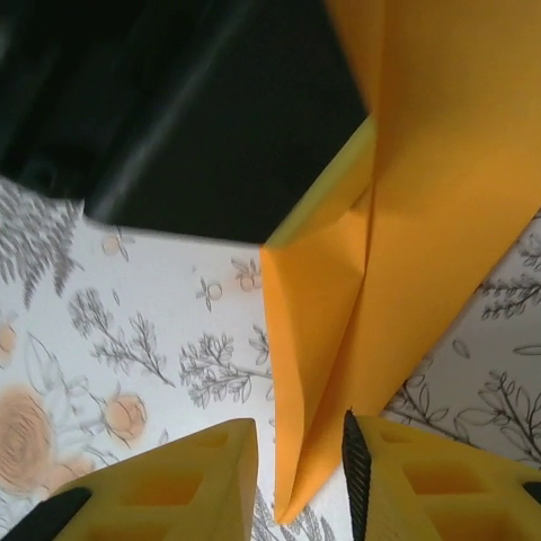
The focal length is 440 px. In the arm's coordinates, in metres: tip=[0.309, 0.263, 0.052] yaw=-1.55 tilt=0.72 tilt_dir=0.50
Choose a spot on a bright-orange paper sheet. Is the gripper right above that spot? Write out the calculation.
Bright-orange paper sheet: pixel (473, 87)
Spot straight below the gripper: (350, 415)
Gap right in the picture: about 0.042 m
Gap up in the picture: about 0.092 m
Picture right, in the arm's axes = (cos(yaw), sin(yaw)) = (cos(-1.55), sin(-1.55)) = (0.021, -1.000)
Picture up, in the arm's axes = (-sin(yaw), cos(yaw)) = (1.000, 0.021)
Move = gap right * picture right + gap up * picture up = 0.042 * (0.021, -1.000) + 0.092 * (1.000, 0.021) = (0.093, -0.040) m
New position = tip + move = (0.309, 0.263) + (0.093, -0.040) = (0.402, 0.223) m
Distance to move = sqrt(0.093^2 + (-0.040)^2) = 0.101 m
Lined up (within 0.02 m)? 0.101 >= 0.02, so no
